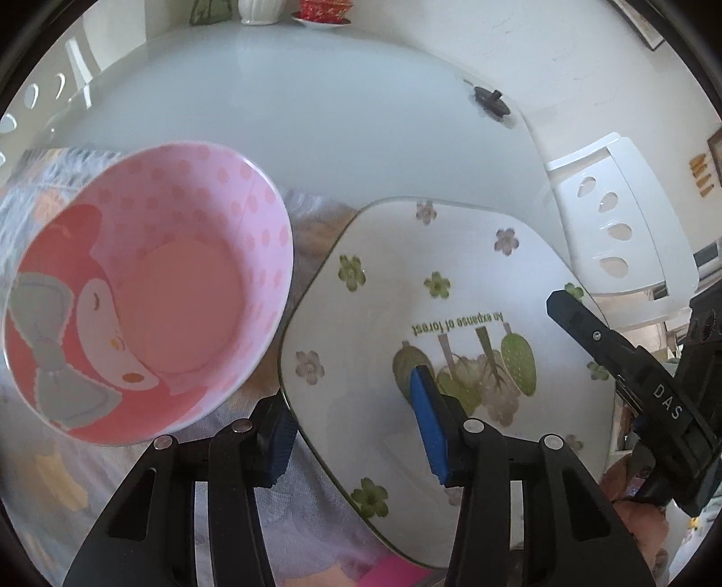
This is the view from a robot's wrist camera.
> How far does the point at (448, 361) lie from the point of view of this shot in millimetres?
132 mm.
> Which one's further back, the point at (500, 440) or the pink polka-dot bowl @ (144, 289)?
The pink polka-dot bowl @ (144, 289).
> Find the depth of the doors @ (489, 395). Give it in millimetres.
I can't tell, because I don't see any doors.
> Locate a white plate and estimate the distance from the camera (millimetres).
(432, 289), 150 mm
